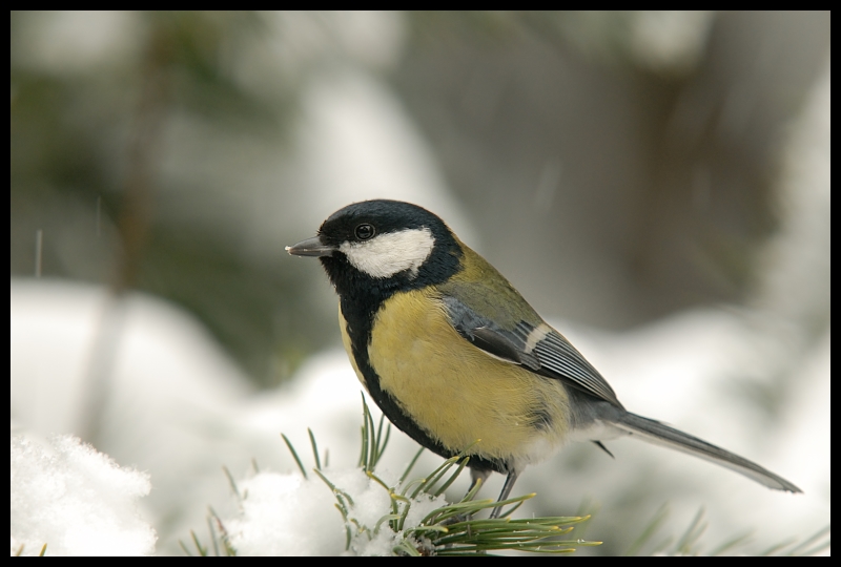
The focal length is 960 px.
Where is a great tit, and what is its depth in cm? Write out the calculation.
Location: (471, 351)
Edge pixels: (303, 242), (799, 489)
Span in the image = sqrt((799 - 303)^2 + (489 - 242)^2) = 554 px
True span ≈ 13.5 cm
Distance from the camera = focal length * true span / span in the image = 960 * 13.5 / 554 = 23.4 cm
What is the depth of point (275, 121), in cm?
32.1
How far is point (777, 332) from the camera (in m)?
0.31
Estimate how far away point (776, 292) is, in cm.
31.2
